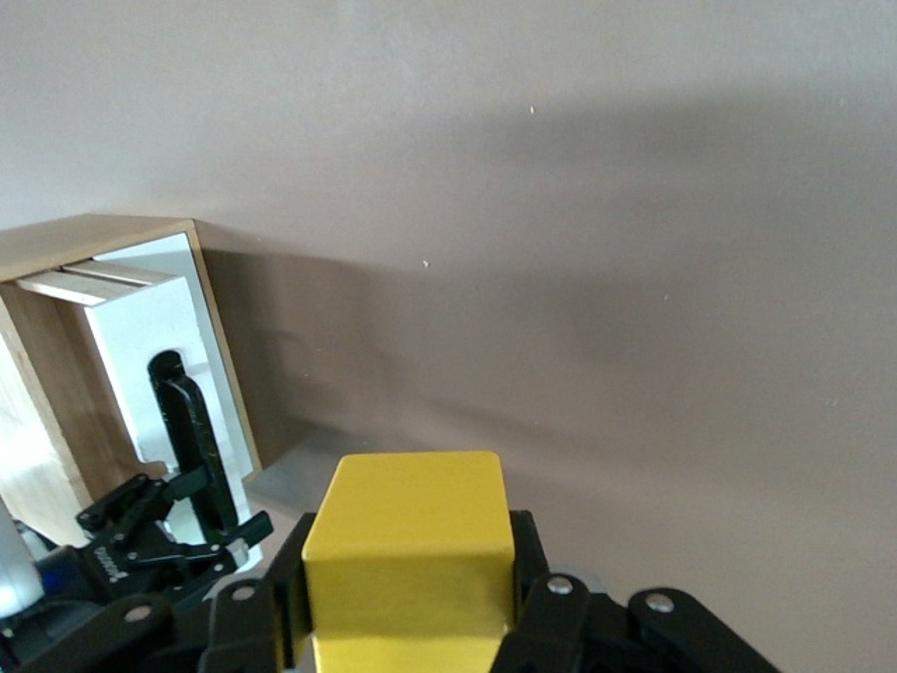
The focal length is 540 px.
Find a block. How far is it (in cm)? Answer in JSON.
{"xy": [407, 541], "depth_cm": 12.9}
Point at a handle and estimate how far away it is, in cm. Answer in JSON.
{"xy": [189, 436], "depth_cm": 45.2}
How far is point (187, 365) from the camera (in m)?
0.460
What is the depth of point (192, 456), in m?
0.456
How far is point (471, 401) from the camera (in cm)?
49.0
